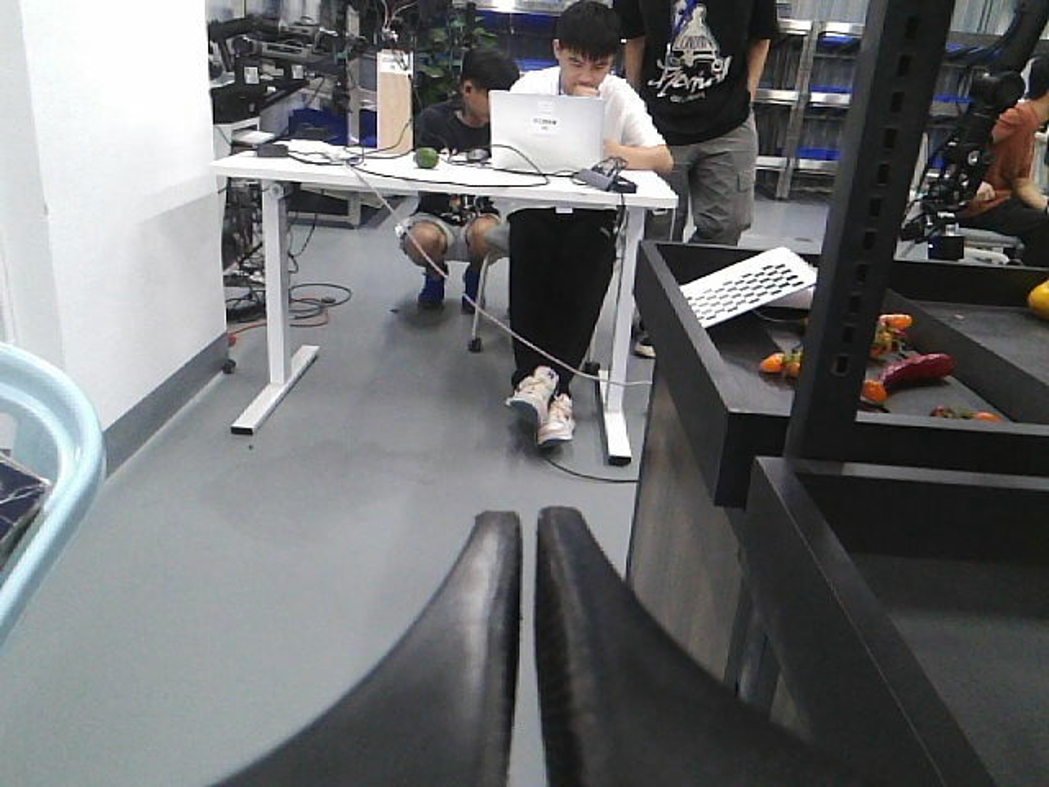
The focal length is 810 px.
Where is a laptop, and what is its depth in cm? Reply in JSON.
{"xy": [548, 133], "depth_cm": 222.0}
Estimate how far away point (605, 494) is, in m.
2.129
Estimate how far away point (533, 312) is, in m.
2.591
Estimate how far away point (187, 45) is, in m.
2.254
